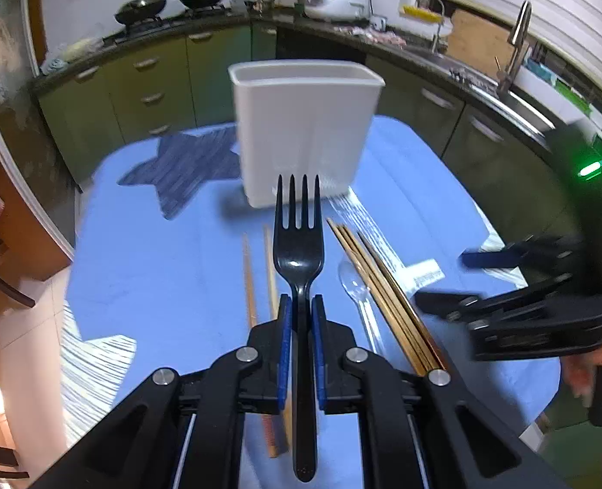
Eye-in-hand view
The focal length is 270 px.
How far back from the lens is point 480,399?
19.4 cm
If I'm looking through this camera, how far away is point 93,157?
116.6 cm
Need depth of point 145,374 from the camera.
19.1 cm
If I'm looking through this camera, how far away is point 78,321?
20.5 cm
Give the depth of point 410,229 relative to the camera.
31.5 cm
